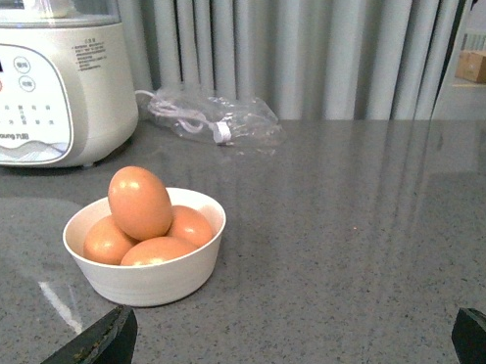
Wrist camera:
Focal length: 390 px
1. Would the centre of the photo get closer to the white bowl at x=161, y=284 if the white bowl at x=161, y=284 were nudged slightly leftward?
no
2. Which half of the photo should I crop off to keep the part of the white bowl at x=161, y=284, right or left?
right
